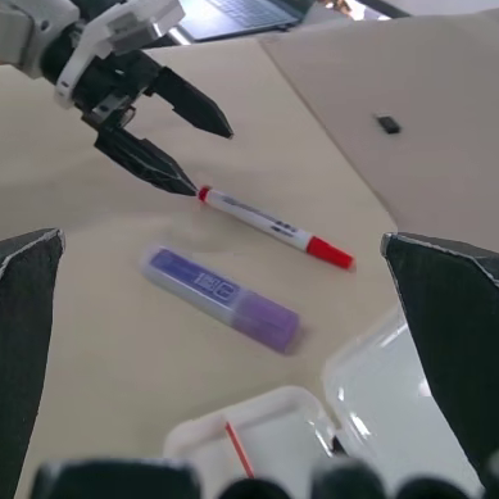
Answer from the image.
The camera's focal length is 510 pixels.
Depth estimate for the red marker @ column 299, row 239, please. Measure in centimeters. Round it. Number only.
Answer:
36
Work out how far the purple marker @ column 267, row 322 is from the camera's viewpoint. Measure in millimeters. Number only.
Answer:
305
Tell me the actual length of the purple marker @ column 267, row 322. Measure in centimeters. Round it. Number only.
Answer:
11
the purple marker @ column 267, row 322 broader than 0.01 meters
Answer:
Yes
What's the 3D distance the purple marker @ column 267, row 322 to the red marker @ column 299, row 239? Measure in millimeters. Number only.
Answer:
79
